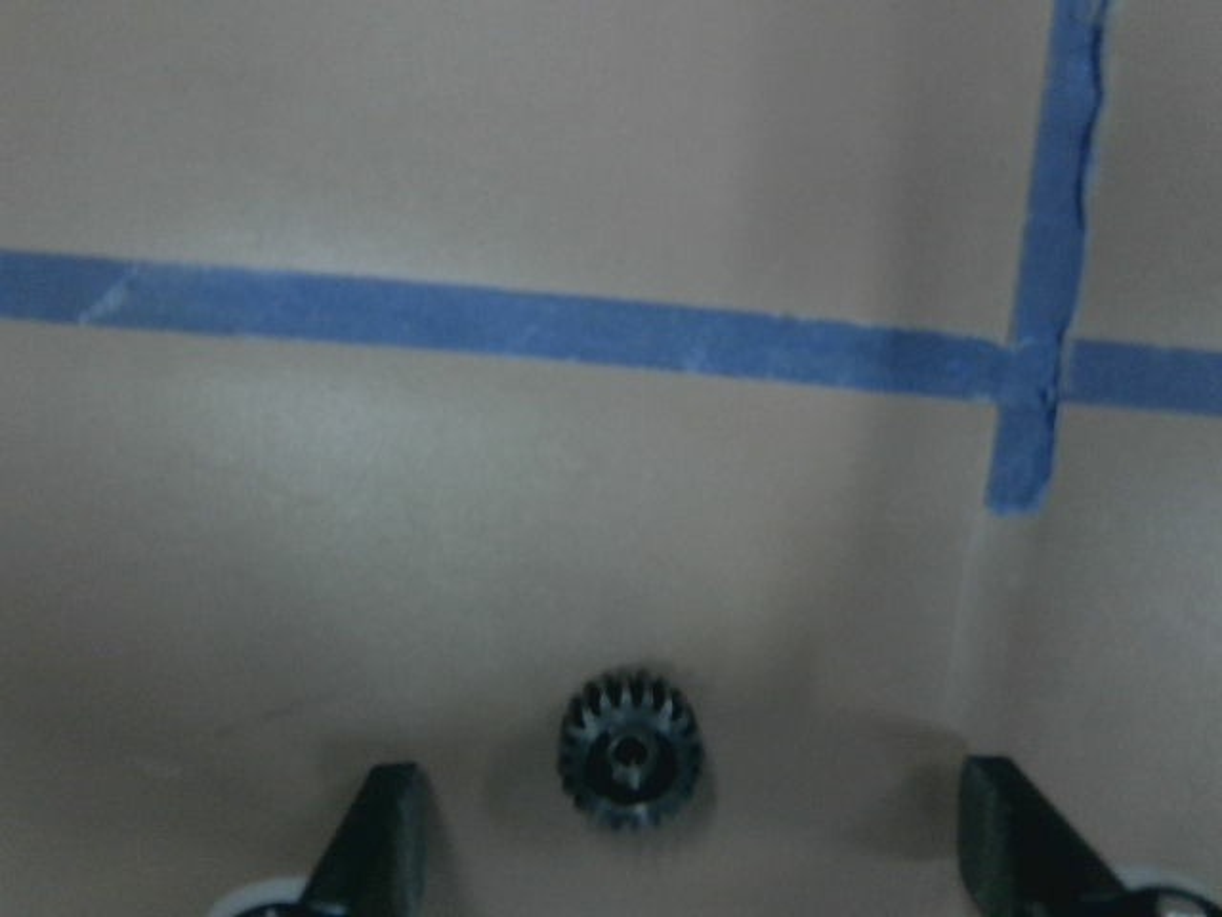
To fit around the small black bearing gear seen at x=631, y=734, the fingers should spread 22mm.
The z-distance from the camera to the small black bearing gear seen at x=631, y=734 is 136mm.
